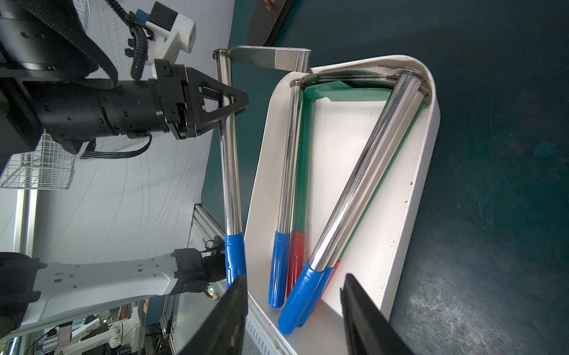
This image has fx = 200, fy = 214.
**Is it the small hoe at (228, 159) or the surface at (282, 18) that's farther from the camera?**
The surface at (282, 18), I'd say.

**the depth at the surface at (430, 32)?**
The surface at (430, 32) sits about 25.8 centimetres away.

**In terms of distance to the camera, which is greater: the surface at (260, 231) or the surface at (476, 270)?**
It's the surface at (260, 231).

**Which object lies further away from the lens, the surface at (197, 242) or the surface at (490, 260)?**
The surface at (197, 242).

